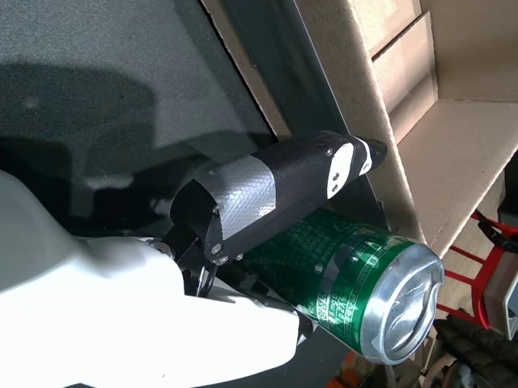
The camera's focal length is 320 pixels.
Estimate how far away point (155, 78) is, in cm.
17.3
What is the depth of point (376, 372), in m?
1.946
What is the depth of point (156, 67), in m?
0.172
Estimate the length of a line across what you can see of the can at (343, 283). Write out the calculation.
True span ≈ 4.7 cm
Endpoints: (316, 322), (383, 230)
Apparent span = sqrt((383 - 316)^2 + (322 - 230)^2) = 114 px
